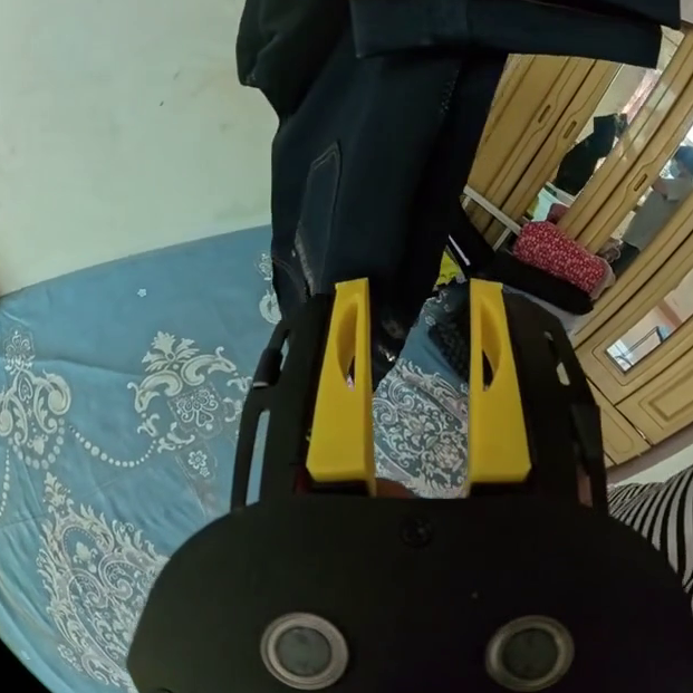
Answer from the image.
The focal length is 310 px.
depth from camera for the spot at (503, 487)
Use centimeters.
6.1 cm
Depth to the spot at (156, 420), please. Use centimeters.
49.3 cm
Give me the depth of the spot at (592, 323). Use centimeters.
90.8 cm
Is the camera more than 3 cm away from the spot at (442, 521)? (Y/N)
Y
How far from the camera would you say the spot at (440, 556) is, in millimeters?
48 mm
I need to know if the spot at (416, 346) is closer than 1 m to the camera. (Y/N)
Y
